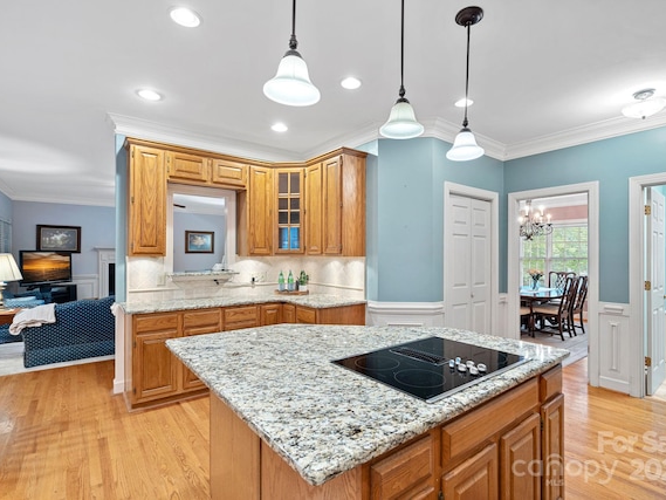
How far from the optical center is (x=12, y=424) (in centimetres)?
295

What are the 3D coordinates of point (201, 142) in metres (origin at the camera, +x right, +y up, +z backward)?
(-1.47, 1.21, -4.00)

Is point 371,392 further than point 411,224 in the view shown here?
No

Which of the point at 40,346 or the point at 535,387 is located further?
the point at 40,346

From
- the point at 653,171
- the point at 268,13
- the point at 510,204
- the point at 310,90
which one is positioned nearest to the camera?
the point at 310,90

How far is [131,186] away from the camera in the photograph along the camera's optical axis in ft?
11.2

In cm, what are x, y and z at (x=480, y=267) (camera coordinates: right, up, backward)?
(175, -21, -410)

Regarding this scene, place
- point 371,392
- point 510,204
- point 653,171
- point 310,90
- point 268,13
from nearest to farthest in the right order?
point 371,392 → point 310,90 → point 268,13 → point 653,171 → point 510,204

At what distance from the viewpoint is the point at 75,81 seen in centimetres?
281

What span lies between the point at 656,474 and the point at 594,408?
989 mm

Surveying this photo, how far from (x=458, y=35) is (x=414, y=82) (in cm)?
62

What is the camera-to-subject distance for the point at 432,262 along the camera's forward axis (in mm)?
3578

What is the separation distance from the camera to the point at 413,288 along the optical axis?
3.60 metres

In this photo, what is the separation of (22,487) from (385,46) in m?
3.53

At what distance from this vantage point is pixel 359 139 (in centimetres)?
390

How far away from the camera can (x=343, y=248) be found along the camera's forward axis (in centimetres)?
376

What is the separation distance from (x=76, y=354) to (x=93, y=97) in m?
3.25

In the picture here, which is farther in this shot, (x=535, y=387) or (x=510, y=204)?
(x=510, y=204)

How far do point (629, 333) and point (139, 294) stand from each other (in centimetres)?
489

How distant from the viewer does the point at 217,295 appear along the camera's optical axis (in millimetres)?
4176

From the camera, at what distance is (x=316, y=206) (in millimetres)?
4055

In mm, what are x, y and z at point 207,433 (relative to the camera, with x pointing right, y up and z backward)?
(-966, -1423, -2758)

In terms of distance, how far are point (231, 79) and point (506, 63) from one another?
204 centimetres
